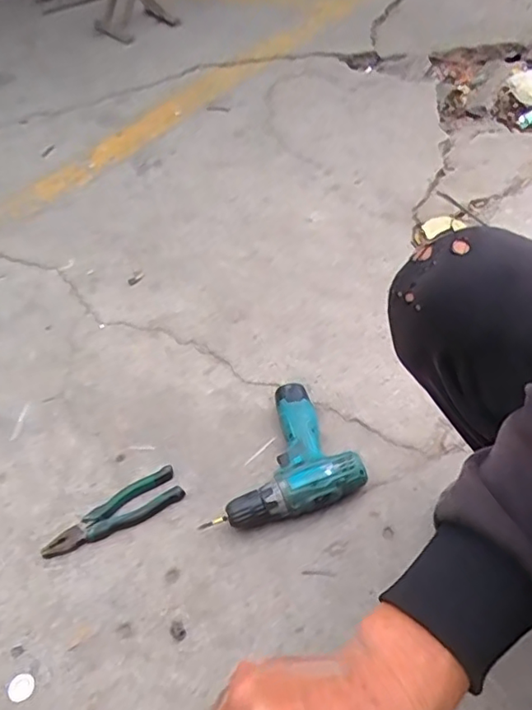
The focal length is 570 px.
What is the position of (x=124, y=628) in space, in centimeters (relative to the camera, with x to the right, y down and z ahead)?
(-16.6, 32.2, 66.9)

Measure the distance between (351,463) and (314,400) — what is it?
14.8 centimetres

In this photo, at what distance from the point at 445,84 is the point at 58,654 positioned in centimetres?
167.2

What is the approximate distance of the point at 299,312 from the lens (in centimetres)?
99.9

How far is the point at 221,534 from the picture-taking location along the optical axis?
731 mm

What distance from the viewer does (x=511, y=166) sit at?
1.310 m

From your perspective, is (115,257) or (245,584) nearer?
(245,584)

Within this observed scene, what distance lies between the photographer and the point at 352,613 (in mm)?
657

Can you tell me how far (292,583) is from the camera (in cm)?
68.5

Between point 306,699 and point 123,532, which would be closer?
point 306,699

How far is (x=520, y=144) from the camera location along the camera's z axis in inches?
56.16

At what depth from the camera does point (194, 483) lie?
78.7cm

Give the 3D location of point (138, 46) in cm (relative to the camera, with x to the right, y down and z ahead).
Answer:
(-46.9, -113.8, 210.1)

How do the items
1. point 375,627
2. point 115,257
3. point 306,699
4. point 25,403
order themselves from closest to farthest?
1. point 306,699
2. point 375,627
3. point 25,403
4. point 115,257

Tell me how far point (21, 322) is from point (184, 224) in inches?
15.67

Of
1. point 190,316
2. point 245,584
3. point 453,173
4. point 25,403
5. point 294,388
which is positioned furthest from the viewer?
point 453,173

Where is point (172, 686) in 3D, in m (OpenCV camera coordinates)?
(-0.102, 0.363, 0.623)

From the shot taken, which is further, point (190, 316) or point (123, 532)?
point (190, 316)

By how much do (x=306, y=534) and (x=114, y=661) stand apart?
0.264 m

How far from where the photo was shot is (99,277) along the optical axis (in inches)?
43.64

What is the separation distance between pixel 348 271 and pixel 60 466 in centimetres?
59.8

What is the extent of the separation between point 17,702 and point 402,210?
1.040 meters

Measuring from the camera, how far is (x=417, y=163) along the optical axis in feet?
4.268
